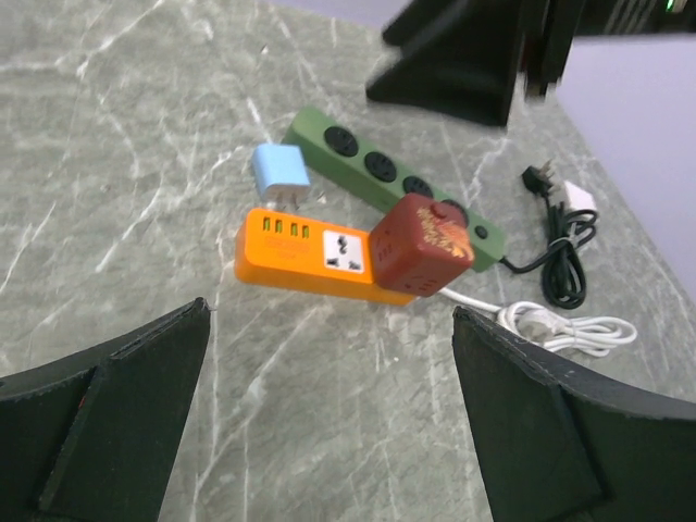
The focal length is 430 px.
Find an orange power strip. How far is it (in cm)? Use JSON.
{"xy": [286, 250], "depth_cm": 31.6}
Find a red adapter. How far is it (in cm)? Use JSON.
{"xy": [421, 250], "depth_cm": 29.4}
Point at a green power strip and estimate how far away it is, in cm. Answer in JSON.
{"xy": [342, 157], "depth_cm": 39.7}
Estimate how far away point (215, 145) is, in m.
0.372
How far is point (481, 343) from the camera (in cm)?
11.8
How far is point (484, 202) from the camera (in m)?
0.522
